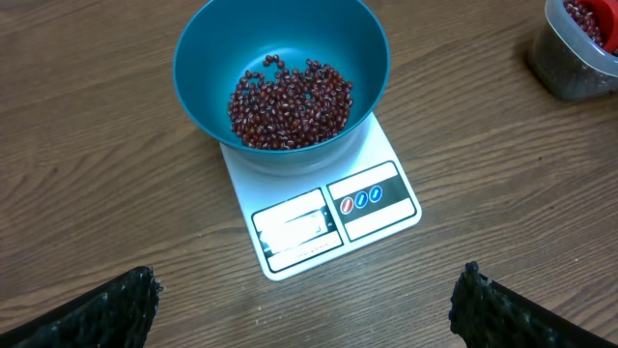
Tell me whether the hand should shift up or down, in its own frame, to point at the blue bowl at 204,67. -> up
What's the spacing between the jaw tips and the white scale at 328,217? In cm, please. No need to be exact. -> about 19 cm
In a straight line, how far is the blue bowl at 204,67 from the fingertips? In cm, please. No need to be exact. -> about 24 cm
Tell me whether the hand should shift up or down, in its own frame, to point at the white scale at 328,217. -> down
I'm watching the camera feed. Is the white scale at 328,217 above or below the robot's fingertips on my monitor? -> above
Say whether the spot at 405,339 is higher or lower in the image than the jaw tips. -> lower
